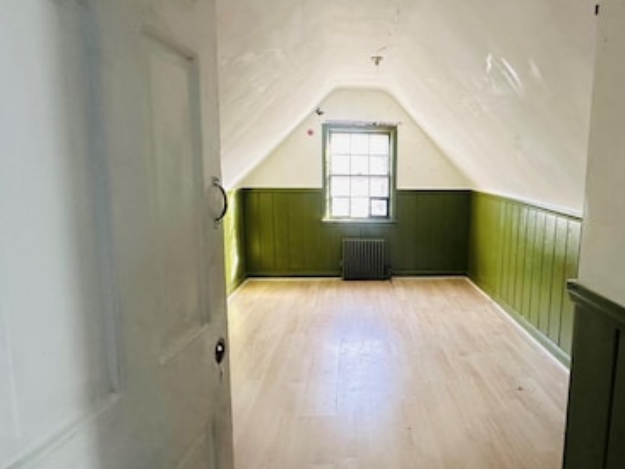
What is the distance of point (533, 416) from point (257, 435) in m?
1.45

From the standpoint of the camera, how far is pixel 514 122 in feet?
8.46

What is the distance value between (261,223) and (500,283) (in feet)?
9.17

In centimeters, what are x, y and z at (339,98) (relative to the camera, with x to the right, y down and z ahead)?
(34, -151, 526)

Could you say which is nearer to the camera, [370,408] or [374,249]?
[370,408]

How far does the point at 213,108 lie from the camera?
3.54 ft

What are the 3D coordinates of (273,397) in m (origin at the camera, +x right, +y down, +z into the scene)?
(-0.21, 0.94, 2.78)

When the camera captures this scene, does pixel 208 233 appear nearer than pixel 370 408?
Yes

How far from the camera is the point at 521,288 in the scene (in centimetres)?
377

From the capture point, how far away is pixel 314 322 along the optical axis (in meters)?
4.08

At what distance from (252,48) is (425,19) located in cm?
100

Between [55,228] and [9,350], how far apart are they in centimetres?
15

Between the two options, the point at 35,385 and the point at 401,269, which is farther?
the point at 401,269

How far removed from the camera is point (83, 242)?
2.19 ft

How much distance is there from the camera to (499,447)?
7.00 feet

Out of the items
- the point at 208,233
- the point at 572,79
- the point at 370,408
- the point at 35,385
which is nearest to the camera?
the point at 35,385

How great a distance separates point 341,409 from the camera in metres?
2.59

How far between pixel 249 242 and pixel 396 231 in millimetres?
1728

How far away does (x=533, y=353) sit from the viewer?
3.22m

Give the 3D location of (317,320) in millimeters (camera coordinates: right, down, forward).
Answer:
(71, 751, 4120)

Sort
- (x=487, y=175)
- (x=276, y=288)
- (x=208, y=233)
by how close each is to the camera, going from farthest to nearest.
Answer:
1. (x=276, y=288)
2. (x=487, y=175)
3. (x=208, y=233)

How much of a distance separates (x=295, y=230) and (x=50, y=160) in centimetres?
502

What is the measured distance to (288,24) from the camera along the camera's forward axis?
2.36m
